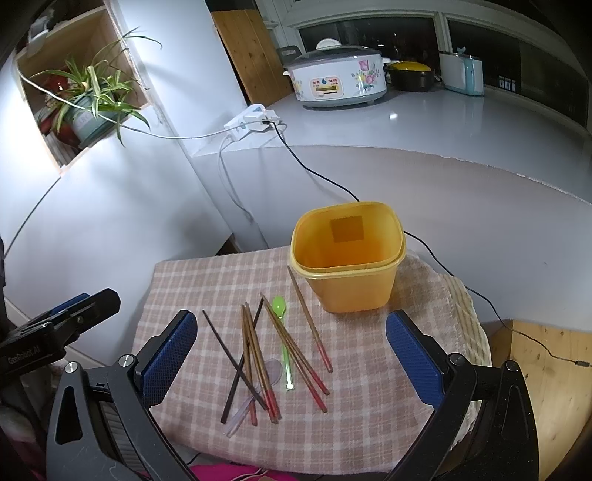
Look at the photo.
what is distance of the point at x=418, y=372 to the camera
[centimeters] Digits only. 6.8
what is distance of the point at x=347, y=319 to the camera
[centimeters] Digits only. 33.9
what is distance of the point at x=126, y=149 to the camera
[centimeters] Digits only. 39.7
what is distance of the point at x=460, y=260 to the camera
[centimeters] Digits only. 36.3
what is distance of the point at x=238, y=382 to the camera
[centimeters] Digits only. 31.1
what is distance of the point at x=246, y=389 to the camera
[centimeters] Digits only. 30.0
